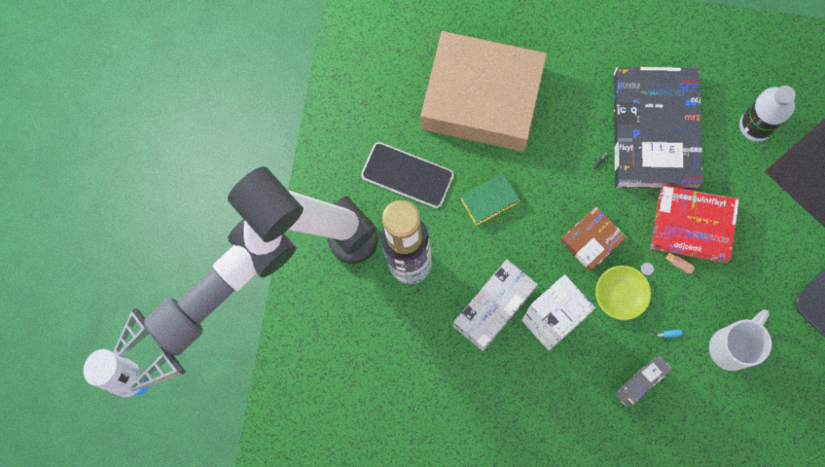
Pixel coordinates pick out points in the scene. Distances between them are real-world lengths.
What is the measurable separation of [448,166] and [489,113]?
127 millimetres

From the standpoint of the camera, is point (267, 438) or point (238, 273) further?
point (267, 438)

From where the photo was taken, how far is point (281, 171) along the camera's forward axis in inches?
97.12

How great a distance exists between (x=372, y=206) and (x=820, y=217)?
2.435 feet

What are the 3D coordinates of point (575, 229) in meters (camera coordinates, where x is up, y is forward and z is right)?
(0.008, 1.776, 0.281)

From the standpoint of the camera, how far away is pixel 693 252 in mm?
1759

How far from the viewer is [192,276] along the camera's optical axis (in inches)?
95.19

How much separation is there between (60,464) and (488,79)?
4.381 ft

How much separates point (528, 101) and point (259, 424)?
2.359 feet

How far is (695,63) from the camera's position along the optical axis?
186.4 cm

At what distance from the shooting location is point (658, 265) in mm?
1787

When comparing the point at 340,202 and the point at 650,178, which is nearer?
the point at 340,202

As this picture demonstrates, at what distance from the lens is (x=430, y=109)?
1.78 metres

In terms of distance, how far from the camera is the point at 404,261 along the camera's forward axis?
62.32 inches

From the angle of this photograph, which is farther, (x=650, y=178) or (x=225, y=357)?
(x=225, y=357)

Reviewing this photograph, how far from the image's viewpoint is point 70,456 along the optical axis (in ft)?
7.67

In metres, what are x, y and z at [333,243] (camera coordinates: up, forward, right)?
(-0.018, 1.775, -0.137)
